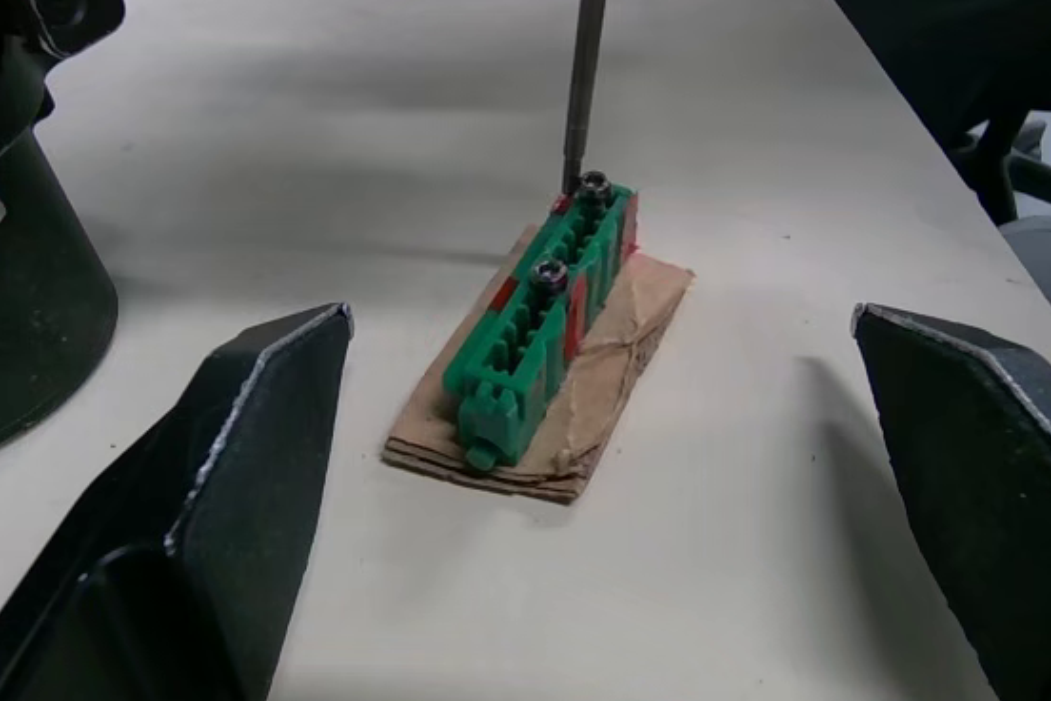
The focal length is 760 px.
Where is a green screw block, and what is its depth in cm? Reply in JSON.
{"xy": [505, 374], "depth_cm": 9.2}
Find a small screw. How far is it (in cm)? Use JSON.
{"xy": [549, 275], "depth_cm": 9.9}
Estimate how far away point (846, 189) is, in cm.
15.0
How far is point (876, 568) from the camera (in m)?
0.092
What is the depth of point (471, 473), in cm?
10.0
